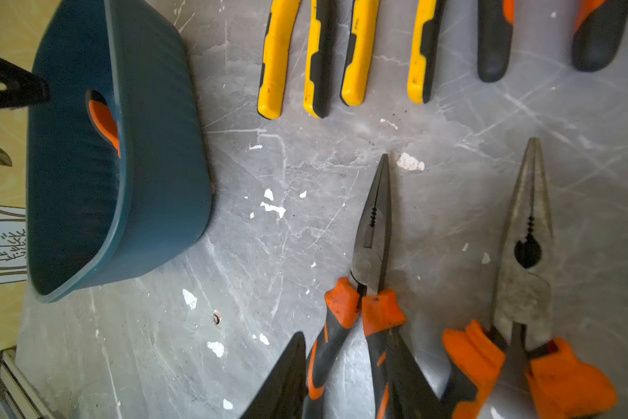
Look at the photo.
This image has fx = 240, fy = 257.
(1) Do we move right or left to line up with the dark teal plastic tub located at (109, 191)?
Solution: left
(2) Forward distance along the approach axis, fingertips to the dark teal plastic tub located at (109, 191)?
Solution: 6.9 in
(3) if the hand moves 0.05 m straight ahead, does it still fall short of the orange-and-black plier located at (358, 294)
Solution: no
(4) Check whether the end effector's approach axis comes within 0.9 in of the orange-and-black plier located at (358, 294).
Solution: yes
